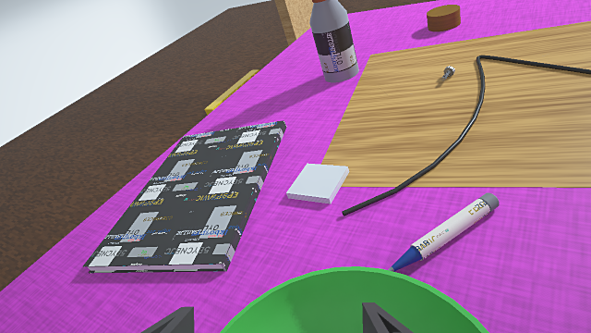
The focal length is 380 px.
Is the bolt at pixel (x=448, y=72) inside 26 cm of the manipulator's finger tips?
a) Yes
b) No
b
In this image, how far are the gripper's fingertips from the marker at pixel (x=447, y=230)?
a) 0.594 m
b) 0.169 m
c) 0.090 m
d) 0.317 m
b
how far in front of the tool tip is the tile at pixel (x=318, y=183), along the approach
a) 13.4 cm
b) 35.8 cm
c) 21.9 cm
c
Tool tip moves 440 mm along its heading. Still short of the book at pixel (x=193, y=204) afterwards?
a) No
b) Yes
a
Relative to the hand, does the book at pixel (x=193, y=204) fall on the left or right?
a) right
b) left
b
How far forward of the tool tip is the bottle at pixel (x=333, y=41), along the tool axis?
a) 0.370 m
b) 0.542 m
a
